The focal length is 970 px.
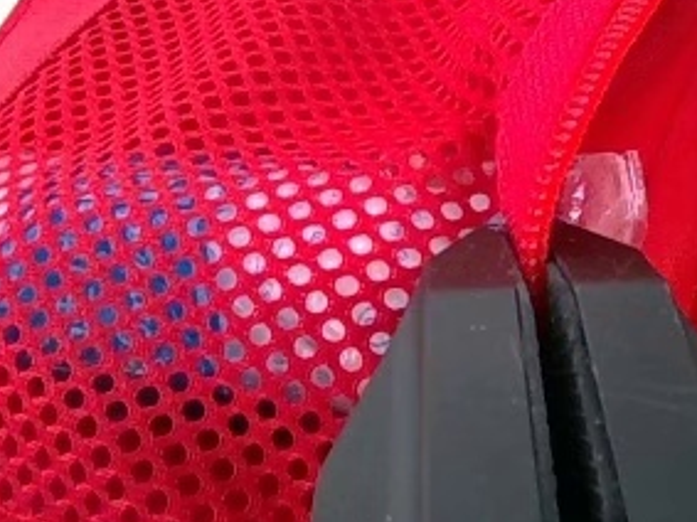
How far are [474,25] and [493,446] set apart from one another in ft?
0.270

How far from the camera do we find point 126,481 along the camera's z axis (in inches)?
4.33

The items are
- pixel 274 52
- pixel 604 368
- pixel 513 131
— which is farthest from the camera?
pixel 274 52

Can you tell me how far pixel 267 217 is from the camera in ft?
0.381

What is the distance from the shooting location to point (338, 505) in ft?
0.211

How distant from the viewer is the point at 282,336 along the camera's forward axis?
11.0cm

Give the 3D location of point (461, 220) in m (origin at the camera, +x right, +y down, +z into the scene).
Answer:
(0.013, -0.005, 0.110)

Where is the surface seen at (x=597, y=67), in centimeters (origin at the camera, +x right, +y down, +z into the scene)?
(2.6, -2.0, 9.6)

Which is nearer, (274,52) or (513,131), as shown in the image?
(513,131)

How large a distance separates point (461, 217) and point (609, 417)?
0.162ft

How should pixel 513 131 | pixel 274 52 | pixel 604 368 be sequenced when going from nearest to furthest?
pixel 604 368
pixel 513 131
pixel 274 52

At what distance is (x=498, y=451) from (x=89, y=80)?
4.11 inches

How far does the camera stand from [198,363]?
112 mm

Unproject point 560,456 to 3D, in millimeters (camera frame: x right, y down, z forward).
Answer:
(15, 14, 69)

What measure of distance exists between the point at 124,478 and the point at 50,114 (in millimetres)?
59

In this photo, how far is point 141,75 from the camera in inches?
5.63

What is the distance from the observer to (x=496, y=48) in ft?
0.410

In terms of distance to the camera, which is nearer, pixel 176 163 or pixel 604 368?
pixel 604 368

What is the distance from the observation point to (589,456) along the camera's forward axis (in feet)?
0.208

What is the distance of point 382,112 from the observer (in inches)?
4.96

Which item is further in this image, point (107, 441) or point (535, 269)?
point (107, 441)

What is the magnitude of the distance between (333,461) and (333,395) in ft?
0.129
